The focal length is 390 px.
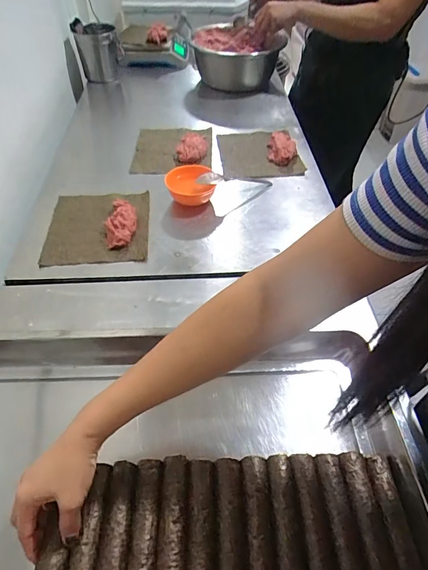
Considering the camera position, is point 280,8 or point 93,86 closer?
point 280,8

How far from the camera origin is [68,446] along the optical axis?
36.6 cm

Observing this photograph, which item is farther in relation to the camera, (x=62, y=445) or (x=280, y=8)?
(x=280, y=8)

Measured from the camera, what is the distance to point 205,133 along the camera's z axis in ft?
3.142

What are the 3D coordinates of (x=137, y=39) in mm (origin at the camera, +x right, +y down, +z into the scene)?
(-253, -815, 1294)

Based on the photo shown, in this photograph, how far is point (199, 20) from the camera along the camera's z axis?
152.0 cm

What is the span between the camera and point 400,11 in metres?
0.931

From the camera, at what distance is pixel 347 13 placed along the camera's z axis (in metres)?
0.948

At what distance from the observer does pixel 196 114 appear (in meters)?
1.131

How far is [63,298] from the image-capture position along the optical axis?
2.125 feet

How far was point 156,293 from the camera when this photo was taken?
641mm

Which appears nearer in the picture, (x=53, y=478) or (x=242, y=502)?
(x=53, y=478)

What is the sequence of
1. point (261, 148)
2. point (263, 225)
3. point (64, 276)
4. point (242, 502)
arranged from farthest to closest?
point (261, 148) → point (263, 225) → point (64, 276) → point (242, 502)

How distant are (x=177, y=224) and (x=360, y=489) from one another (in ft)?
1.732

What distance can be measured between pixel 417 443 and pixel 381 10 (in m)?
0.972

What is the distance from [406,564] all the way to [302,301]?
0.285 meters

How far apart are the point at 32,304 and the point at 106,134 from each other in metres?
0.705

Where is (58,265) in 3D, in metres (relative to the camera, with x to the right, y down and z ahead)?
(-0.273, -0.035, 0.685)

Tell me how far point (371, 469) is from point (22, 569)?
37.3cm

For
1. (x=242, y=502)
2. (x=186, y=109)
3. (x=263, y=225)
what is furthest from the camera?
(x=186, y=109)

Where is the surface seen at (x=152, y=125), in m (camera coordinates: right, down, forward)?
(-0.196, -0.507, 1.240)

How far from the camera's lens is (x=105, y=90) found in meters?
1.163

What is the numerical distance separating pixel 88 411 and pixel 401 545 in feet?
1.102
